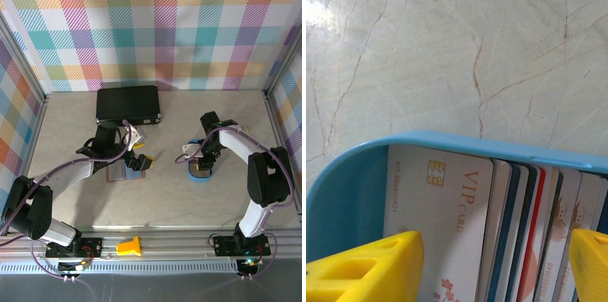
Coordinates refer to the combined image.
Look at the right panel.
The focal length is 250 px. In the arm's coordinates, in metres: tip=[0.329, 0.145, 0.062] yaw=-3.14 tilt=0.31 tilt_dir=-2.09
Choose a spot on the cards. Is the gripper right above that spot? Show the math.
Cards: pixel (533, 220)
Going straight down, the gripper lands at: (488, 217)
Gap right in the image ≈ 0.022 m
Gap up in the image ≈ -0.003 m
Image right, in the arm's axes = (cos(yaw), sin(yaw)) = (cos(-3.14), sin(-3.14)) = (-1.000, -0.002)
Image up, in the arm's axes = (-sin(yaw), cos(yaw)) = (0.002, -1.000)
Move = gap right × image right + gap up × image up = 0.022 × (-1.000, -0.002) + (-0.003) × (0.002, -1.000) = (-0.022, 0.003) m
New position = tip + move = (0.329, 0.145) + (-0.022, 0.003) = (0.307, 0.148) m
Distance to move = √((-0.022)² + 0.003²) = 0.022 m
Lined up (within 0.02 m)? 0.022 ≥ 0.02, so no
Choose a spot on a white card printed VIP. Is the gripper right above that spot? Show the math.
White card printed VIP: pixel (439, 208)
Going straight down, the gripper lands at: (488, 217)
Gap right in the image ≈ -0.023 m
Gap up in the image ≈ 0.003 m
Image right, in the arm's axes = (cos(yaw), sin(yaw)) = (cos(-3.14), sin(-3.14)) = (-1.000, -0.002)
Image up, in the arm's axes = (-sin(yaw), cos(yaw)) = (0.002, -1.000)
Move = gap right × image right + gap up × image up = -0.023 × (-1.000, -0.002) + 0.003 × (0.002, -1.000) = (0.023, -0.003) m
New position = tip + move = (0.329, 0.145) + (0.023, -0.003) = (0.352, 0.142) m
Distance to move = √(0.023² + (-0.003)²) = 0.023 m
Lined up (within 0.02 m)? 0.023 ≥ 0.02, so no
